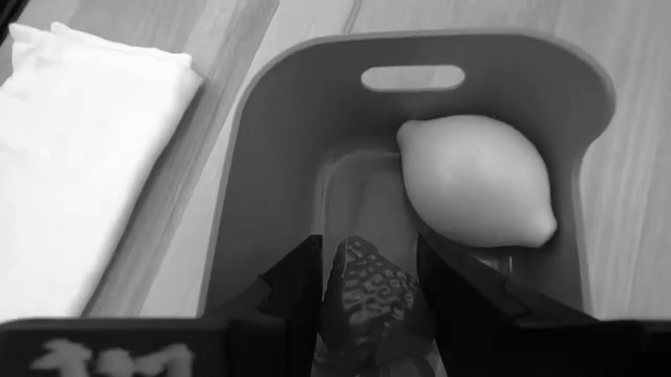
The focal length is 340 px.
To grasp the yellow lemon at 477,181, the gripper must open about 0.04 meters.
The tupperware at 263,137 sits 0.11 meters from the camera.
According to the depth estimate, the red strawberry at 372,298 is 0.09 meters from the camera.
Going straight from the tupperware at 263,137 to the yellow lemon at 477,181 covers 0.07 meters.
